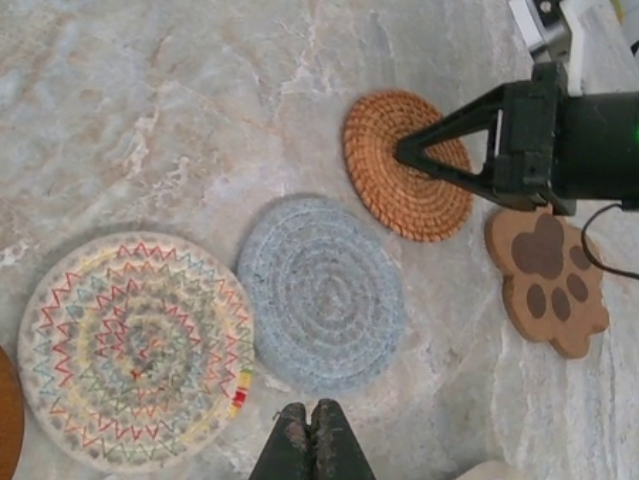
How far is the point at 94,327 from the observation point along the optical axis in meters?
0.239

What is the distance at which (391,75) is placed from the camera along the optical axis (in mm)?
390

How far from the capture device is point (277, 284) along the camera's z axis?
292mm

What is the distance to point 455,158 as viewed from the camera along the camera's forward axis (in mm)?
393

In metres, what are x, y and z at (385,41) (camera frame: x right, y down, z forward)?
(0.047, -0.141, 0.396)

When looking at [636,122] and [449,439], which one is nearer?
[636,122]

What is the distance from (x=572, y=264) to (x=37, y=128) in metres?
0.371

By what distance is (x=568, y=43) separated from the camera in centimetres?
30.7

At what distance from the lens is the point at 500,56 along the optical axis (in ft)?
1.520

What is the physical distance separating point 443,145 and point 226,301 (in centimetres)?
20.0

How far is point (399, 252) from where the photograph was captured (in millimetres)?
349

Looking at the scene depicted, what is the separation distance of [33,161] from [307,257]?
144 mm

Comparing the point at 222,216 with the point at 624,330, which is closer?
the point at 222,216

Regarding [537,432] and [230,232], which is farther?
[537,432]

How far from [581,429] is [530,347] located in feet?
0.224

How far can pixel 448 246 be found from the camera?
1.218 feet

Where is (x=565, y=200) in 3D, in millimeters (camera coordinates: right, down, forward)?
(137, -22, 312)
